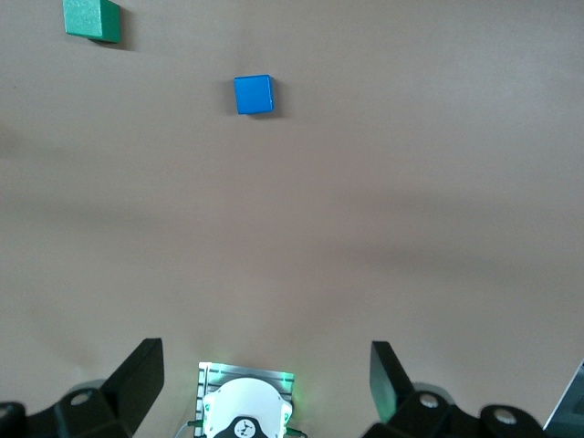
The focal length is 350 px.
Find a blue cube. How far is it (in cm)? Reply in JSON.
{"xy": [253, 95], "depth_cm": 48.6}
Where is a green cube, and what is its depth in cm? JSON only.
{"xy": [90, 18], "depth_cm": 45.6}
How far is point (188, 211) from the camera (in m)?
0.60
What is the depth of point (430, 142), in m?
0.56
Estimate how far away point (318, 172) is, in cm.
58.0
